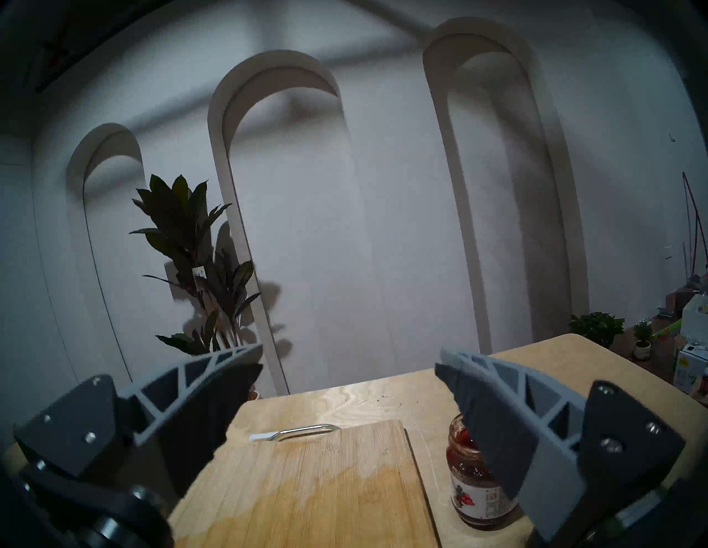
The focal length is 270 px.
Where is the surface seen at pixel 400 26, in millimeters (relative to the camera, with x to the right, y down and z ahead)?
(298, -1467, 1364)

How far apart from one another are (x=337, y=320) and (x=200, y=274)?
86.9 centimetres

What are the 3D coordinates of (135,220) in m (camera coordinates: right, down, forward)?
(-1.527, -0.385, 1.729)

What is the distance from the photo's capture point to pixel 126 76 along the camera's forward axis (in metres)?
1.42

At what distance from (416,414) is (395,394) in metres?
0.06

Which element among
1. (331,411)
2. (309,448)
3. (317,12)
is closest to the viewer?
(309,448)

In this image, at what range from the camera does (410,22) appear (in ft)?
4.46

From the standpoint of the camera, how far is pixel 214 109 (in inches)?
59.21

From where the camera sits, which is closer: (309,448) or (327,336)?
(309,448)

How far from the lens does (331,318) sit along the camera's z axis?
1.78 metres

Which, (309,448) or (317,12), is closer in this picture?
(309,448)

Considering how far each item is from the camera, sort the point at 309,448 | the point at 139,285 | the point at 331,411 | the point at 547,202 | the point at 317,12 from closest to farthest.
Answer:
the point at 309,448
the point at 331,411
the point at 317,12
the point at 547,202
the point at 139,285

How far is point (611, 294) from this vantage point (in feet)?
4.92

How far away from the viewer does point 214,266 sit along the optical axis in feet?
4.82

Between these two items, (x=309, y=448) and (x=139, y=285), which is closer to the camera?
(x=309, y=448)

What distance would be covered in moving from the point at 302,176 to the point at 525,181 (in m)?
1.45

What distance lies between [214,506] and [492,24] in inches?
94.13

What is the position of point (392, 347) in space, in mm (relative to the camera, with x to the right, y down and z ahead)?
(253, 444, 1607)

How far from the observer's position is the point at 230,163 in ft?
5.51

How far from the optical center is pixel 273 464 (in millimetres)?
281

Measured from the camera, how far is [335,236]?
171.3 cm

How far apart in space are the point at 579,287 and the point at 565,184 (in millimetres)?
684

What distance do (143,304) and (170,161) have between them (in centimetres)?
105.0
